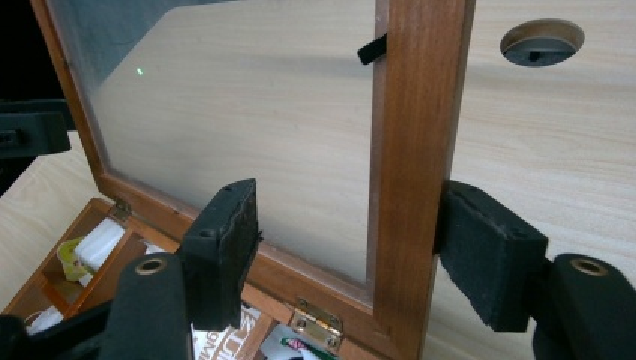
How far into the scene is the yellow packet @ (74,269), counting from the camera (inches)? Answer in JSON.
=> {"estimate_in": 9.6}
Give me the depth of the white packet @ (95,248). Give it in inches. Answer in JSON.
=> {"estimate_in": 9.0}
